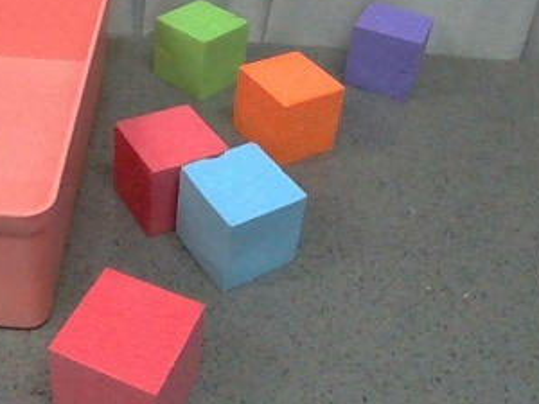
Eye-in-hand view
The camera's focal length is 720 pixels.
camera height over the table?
The camera is at 339 millimeters.
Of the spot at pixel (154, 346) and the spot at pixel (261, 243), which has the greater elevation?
The spot at pixel (154, 346) is higher.
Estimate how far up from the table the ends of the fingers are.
The drop is 269 millimeters.
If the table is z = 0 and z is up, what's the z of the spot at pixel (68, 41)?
Its height is 26 millimeters.
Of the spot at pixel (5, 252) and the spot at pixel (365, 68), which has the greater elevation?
The spot at pixel (5, 252) is higher.
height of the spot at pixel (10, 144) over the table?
Its height is 0 millimeters.
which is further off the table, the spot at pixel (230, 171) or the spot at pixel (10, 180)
It's the spot at pixel (230, 171).
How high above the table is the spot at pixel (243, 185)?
Its height is 61 millimeters.
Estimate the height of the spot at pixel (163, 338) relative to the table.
It's 57 millimeters up.
